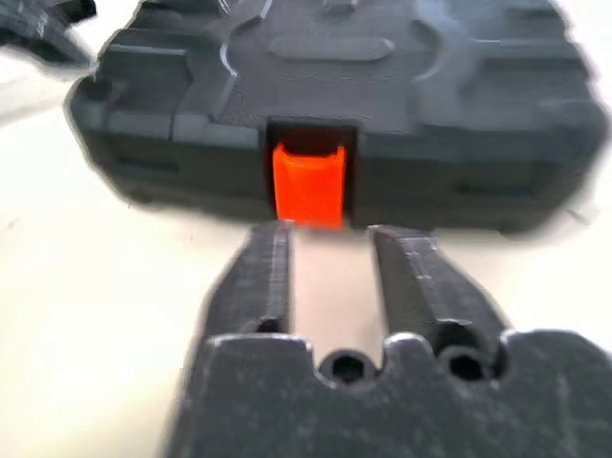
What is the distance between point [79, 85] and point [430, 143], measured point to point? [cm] 15.4 cm
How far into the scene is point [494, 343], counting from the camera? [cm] 6.7 cm
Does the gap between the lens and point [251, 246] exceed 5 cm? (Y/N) Y
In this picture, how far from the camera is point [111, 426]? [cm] 13.5 cm
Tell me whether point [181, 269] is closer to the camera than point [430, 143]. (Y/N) N
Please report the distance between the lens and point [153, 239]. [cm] 18.6 cm
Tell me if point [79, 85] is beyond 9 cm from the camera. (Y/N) Y
